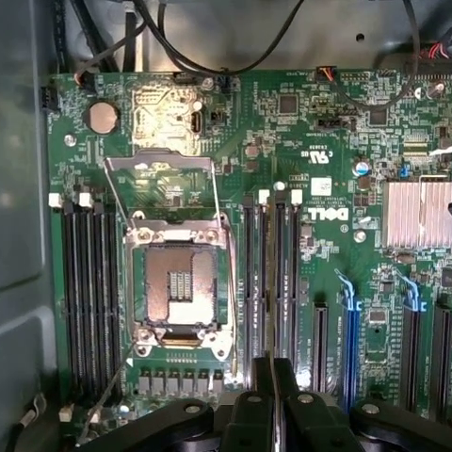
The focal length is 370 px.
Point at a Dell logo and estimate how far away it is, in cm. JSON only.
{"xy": [333, 213], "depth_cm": 24.8}
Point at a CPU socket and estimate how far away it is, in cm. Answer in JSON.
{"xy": [172, 282], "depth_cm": 25.7}
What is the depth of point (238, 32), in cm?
25.2
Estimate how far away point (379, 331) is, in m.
0.26
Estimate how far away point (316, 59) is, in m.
0.25
